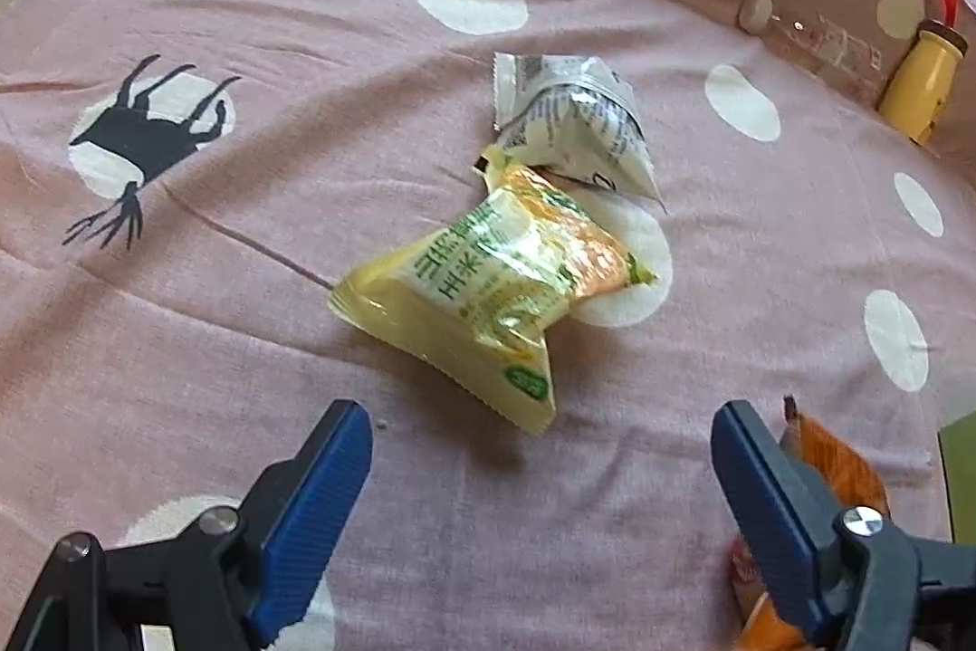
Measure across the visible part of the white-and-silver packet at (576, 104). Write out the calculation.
Real size ≈ 5.4 cm
Opposite edges: (575, 182), (577, 56)
Size in pixels = √((577 − 575)² + (182 − 56)²) = 126 px
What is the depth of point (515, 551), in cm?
15.3
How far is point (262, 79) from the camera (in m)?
0.21
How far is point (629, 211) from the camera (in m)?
0.25
